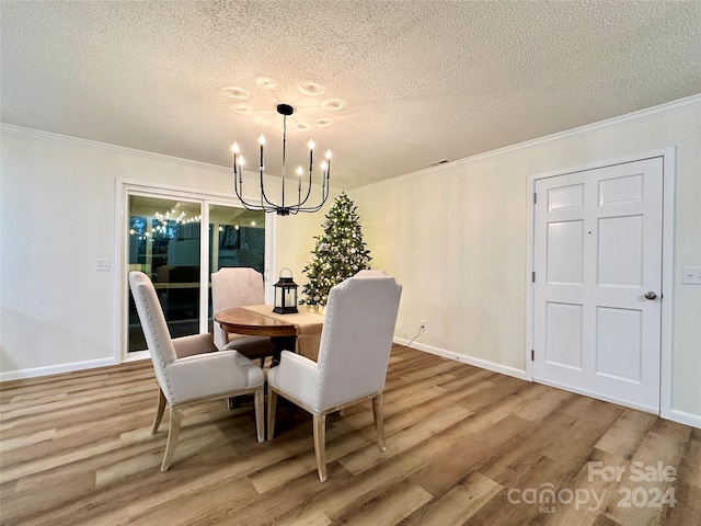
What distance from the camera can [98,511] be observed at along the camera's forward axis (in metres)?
1.49

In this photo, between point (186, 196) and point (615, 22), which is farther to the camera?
point (186, 196)

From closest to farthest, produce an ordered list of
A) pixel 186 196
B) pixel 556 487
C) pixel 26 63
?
pixel 556 487 → pixel 26 63 → pixel 186 196

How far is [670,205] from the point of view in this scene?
2443 millimetres

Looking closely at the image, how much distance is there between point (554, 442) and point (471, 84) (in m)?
2.54

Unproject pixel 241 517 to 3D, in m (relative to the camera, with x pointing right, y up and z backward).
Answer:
(-0.51, -1.20, -1.46)

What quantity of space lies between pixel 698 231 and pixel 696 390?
119 centimetres

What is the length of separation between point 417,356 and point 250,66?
3530 mm

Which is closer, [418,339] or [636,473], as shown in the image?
[636,473]

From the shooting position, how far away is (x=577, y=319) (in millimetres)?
2955

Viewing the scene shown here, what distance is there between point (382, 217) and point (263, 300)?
242 centimetres

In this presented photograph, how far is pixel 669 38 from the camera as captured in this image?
1744mm

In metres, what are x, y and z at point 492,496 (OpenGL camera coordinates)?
(0.74, -1.22, -1.62)

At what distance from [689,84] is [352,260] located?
3.54m

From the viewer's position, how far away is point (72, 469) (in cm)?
178

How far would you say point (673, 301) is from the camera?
244 cm

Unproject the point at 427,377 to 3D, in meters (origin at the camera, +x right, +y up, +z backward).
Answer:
(0.82, -1.21, -3.29)

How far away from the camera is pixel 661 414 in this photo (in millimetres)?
2467

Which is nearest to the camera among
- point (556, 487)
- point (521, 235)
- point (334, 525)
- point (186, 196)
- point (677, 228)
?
point (334, 525)

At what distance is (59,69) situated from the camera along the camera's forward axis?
6.82ft

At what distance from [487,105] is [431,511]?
2753 millimetres

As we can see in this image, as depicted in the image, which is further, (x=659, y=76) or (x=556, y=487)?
(x=659, y=76)

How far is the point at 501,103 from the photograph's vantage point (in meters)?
2.46
